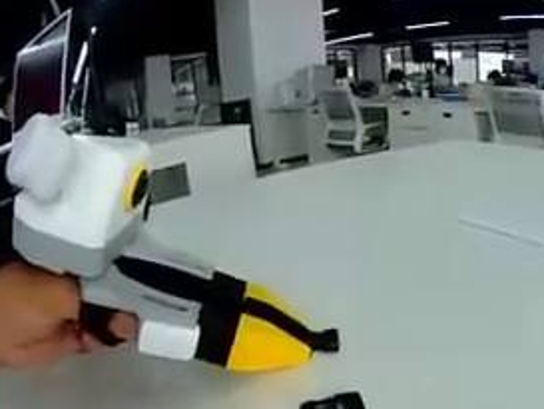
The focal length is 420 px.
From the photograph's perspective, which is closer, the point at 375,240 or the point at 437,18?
the point at 375,240

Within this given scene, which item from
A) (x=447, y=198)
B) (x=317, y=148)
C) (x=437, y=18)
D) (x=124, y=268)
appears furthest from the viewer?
(x=437, y=18)

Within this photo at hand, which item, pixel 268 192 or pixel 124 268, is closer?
pixel 124 268

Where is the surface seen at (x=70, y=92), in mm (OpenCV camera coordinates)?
(-436, -252, 819)

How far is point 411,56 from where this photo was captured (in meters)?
5.15

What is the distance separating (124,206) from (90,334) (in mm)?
71

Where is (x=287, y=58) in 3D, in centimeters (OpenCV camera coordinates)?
(12.5, -171.5, 479.4)

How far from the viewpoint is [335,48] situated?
580.9 centimetres

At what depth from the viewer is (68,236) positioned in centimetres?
19.2

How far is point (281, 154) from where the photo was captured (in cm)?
485.4

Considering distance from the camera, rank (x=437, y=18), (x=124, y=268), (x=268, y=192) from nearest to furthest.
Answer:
(x=124, y=268)
(x=268, y=192)
(x=437, y=18)

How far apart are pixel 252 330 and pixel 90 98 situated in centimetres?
169.9

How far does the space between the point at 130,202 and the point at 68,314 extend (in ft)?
0.22

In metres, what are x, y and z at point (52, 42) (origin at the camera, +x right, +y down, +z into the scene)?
(-0.507, -0.381, 0.823)

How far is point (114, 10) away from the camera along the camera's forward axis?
5.09m

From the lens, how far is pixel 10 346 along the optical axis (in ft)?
0.69

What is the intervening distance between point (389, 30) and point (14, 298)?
235.59 inches

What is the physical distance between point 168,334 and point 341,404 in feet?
0.31

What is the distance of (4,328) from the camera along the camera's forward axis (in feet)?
0.67

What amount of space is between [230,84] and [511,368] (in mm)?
5256

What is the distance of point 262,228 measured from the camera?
520 millimetres

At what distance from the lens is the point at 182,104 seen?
231.59 inches

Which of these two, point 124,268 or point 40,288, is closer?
point 40,288
